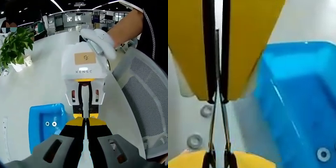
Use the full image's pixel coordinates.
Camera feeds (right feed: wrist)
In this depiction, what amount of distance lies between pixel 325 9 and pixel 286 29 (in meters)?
0.247

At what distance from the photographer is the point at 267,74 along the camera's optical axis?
0.515ft

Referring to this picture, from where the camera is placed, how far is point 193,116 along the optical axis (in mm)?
171

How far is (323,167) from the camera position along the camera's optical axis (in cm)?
14.8

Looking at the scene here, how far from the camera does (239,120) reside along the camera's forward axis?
176 mm

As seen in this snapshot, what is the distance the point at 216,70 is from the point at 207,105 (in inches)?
4.96

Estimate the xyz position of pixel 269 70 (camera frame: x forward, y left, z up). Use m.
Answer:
(0.154, -0.016, 0.012)

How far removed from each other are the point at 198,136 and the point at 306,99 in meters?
0.132

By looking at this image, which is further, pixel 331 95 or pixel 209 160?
pixel 331 95

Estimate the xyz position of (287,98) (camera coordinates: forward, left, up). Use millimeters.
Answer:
(204, -42, -18)

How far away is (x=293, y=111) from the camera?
19.2 centimetres

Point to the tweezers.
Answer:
[226,123]

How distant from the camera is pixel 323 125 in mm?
183

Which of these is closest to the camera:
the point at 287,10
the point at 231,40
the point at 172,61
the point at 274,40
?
the point at 231,40

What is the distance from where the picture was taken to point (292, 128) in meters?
0.129

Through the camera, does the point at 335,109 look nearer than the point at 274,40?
Yes

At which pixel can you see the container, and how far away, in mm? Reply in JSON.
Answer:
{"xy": [301, 99], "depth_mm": 206}

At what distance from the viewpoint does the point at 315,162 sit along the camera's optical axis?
0.151 m

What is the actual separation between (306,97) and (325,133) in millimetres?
51
